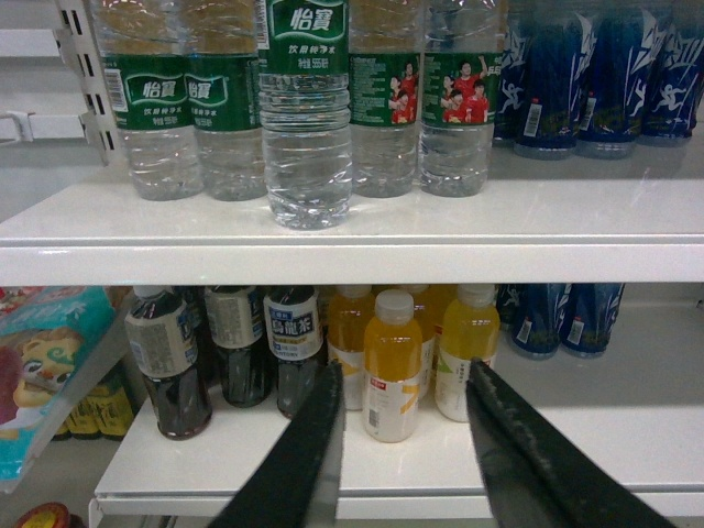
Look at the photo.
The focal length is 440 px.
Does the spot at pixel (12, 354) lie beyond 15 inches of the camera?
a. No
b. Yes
b.

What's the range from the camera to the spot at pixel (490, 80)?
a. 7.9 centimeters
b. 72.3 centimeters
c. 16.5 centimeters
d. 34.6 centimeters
d.

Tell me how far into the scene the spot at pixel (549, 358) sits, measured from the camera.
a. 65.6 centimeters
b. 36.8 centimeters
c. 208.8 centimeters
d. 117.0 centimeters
a.

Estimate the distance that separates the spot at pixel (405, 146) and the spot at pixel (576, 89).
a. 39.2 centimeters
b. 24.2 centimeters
b.

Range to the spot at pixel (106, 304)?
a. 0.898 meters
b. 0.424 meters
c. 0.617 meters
c.

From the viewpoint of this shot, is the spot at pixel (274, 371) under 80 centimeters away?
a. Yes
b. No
a.

